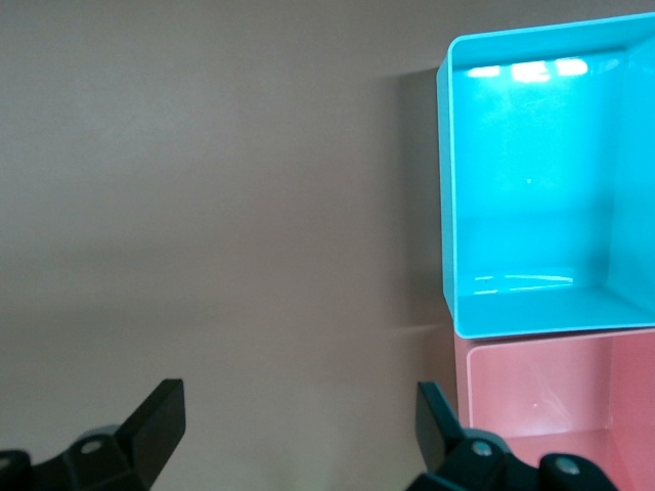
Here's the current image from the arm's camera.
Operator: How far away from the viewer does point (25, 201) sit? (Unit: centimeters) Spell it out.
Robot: fifty-three centimetres
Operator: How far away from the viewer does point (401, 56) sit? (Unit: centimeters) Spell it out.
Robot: forty-seven centimetres
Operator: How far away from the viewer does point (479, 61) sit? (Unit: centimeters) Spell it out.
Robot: forty-six centimetres
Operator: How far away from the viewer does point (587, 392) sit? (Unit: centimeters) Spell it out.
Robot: fifty-seven centimetres
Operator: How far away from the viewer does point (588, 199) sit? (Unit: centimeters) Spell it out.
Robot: fifty centimetres
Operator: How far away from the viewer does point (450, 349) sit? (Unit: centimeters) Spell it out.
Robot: fifty-six centimetres
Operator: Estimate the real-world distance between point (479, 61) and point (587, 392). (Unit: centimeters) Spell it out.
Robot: forty-eight centimetres
